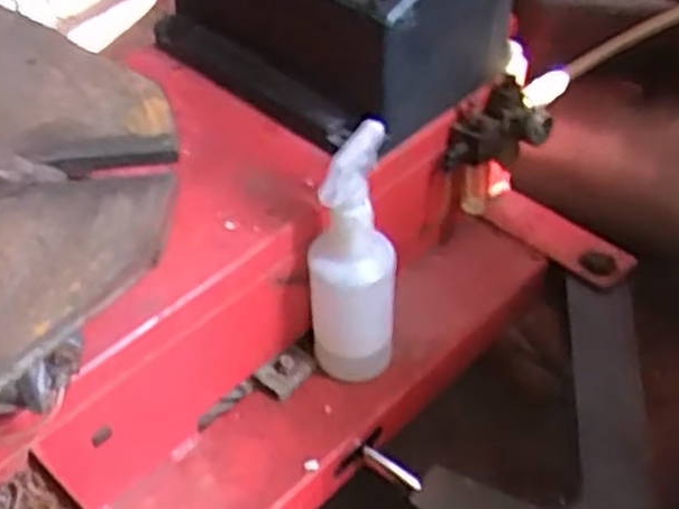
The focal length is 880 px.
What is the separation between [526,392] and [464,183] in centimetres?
26.5

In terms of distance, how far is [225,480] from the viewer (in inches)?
35.16

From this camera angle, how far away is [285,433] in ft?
3.048

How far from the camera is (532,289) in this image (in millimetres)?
1091

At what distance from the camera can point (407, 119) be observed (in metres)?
0.981

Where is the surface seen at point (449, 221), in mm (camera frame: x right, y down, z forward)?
(137, -41, 1092)

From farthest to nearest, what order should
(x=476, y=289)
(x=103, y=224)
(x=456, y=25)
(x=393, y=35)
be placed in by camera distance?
1. (x=476, y=289)
2. (x=456, y=25)
3. (x=393, y=35)
4. (x=103, y=224)

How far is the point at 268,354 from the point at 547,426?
349 mm

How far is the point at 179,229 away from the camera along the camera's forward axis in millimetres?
863

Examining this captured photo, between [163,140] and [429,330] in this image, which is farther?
[429,330]

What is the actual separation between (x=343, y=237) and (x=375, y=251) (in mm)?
36

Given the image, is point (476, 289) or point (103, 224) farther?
point (476, 289)

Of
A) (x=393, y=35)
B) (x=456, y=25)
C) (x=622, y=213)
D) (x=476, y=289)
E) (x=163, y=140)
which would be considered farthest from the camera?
(x=622, y=213)

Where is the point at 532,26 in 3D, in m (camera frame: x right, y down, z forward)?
(0.267, -0.315, 1.211)

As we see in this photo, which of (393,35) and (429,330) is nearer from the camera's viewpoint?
(393,35)

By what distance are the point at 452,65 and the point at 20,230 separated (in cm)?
56.3

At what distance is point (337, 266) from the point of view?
871 mm

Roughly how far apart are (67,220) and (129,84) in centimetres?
17.0

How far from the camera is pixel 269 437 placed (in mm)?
925

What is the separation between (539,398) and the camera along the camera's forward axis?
1053mm

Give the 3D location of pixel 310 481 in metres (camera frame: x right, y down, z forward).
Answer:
(-0.030, 0.233, 0.901)

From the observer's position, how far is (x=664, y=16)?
44.87 inches

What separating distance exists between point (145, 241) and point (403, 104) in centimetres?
43.2
